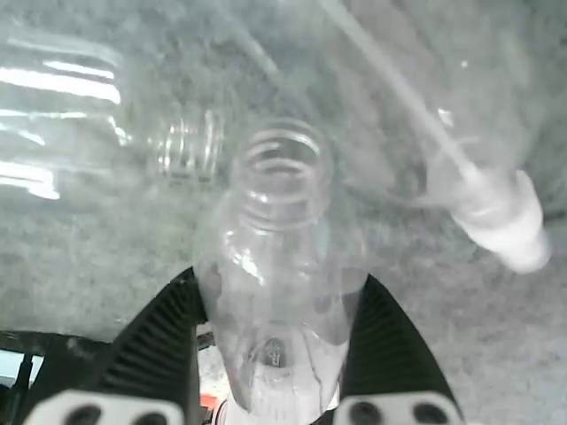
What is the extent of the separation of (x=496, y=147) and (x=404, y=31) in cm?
4.8

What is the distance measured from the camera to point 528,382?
10.25 inches

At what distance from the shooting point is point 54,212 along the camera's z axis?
15.1 cm

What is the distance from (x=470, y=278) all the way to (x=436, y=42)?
111 mm

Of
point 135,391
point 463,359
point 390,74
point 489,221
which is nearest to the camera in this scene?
point 135,391

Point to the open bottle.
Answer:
[282, 222]

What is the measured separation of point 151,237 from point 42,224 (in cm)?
4.1

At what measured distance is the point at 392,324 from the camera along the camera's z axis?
0.340 feet

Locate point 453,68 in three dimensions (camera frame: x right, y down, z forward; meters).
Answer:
(0.041, -0.036, 0.101)

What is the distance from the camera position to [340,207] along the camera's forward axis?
13.5 centimetres

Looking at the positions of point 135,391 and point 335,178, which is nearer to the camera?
point 135,391

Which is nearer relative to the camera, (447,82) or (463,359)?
(447,82)

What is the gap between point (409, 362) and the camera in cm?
9.1

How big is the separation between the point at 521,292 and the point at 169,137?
161 mm

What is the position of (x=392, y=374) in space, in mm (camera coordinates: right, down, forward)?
(22, 35, 88)

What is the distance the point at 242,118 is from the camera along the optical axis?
0.378ft

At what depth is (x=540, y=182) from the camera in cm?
12.9

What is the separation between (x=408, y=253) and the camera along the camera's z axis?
0.526ft
